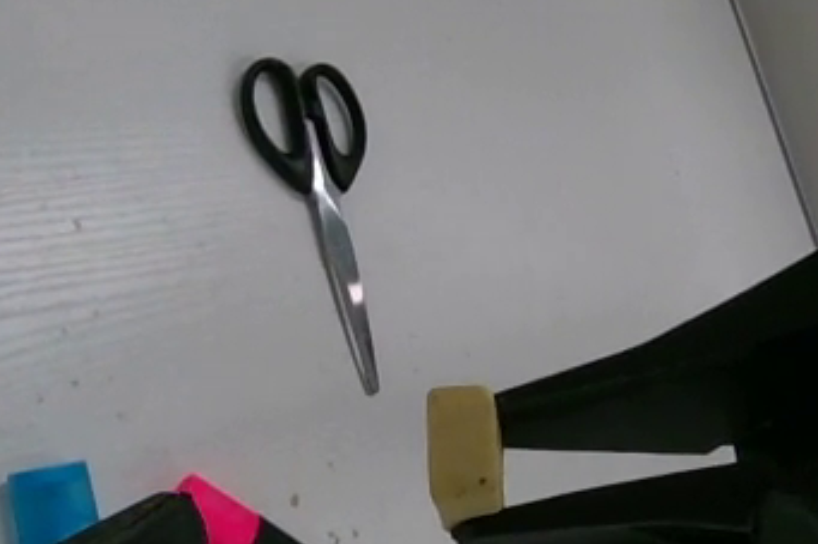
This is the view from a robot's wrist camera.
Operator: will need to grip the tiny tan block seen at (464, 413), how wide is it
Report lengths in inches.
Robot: 0.5 inches wide.
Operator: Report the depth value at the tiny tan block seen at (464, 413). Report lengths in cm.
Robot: Depth: 17.4 centimeters.
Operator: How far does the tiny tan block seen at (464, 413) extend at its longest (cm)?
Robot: About 2.5 centimeters, I think.
